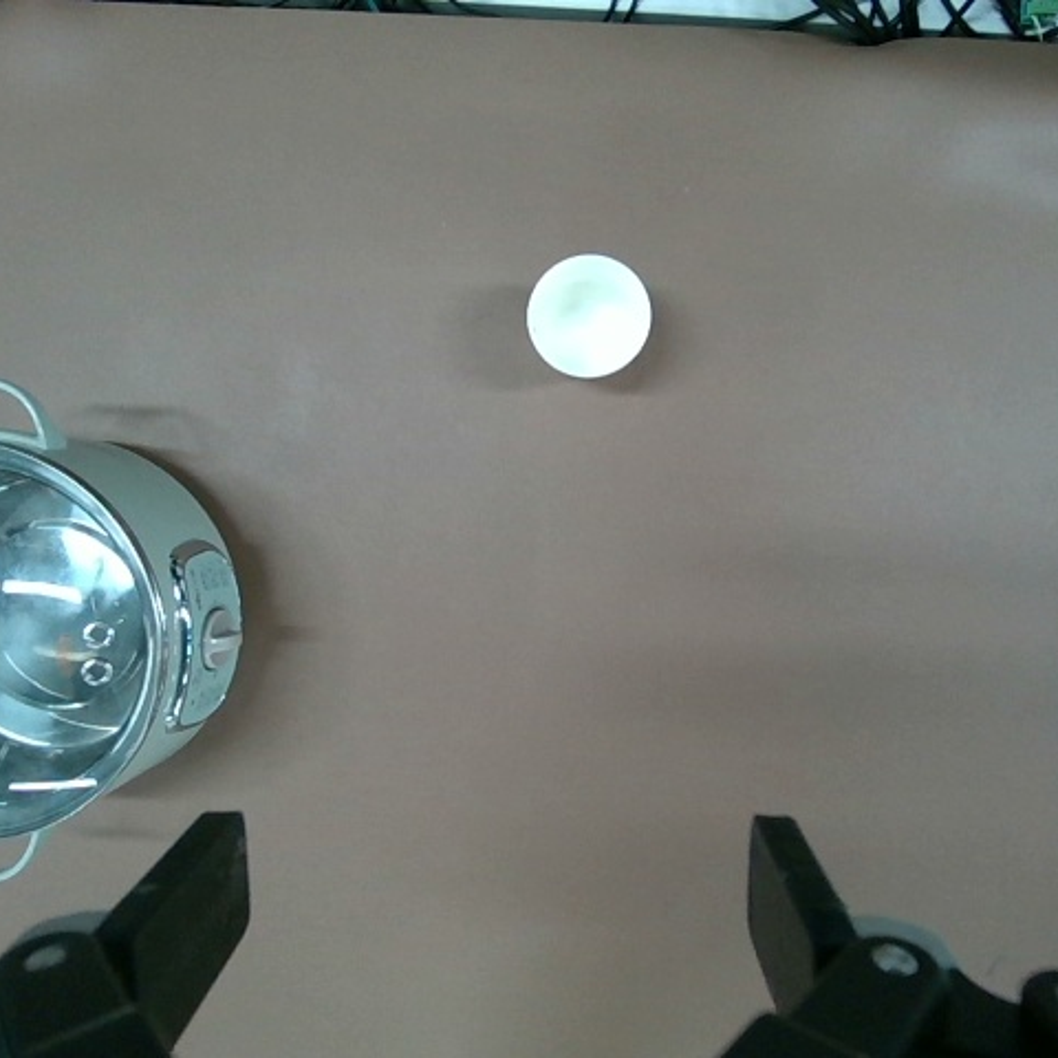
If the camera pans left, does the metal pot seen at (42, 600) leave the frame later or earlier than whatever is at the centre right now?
later
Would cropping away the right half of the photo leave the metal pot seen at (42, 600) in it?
yes
